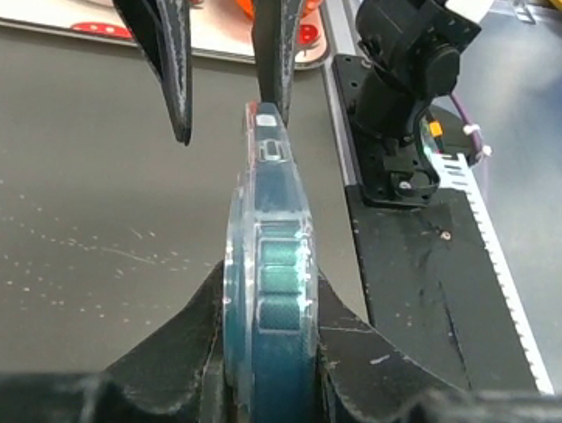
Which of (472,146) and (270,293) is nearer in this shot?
(270,293)

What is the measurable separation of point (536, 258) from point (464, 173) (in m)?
0.102

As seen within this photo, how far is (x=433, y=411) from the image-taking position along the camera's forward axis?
0.034 meters

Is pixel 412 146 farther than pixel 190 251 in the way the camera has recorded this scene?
Yes

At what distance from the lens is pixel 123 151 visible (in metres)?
0.483

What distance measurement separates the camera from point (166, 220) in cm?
45.1

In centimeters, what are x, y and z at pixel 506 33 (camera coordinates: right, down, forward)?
(28.4, -22.4, 76.2)

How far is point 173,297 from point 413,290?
18.2 cm

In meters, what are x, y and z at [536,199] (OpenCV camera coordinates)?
(0.238, -0.011, 0.570)

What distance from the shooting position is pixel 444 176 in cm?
56.1

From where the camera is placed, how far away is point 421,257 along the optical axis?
48.9cm

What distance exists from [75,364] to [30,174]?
0.512 feet

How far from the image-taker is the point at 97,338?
0.380 m

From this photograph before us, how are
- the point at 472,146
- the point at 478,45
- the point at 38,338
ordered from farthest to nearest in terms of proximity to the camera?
the point at 478,45
the point at 472,146
the point at 38,338

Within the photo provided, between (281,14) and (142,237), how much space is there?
0.264 metres

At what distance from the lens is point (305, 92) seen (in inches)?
23.20

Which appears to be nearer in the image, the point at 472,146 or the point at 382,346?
the point at 382,346

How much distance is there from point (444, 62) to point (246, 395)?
42.4cm

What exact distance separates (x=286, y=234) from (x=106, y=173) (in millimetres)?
403

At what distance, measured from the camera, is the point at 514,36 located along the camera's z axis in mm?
762

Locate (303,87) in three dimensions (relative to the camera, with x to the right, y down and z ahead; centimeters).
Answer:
(2.2, -12.1, 59.2)

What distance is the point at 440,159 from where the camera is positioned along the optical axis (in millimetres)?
576

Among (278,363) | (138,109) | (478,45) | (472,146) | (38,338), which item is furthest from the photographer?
(478,45)
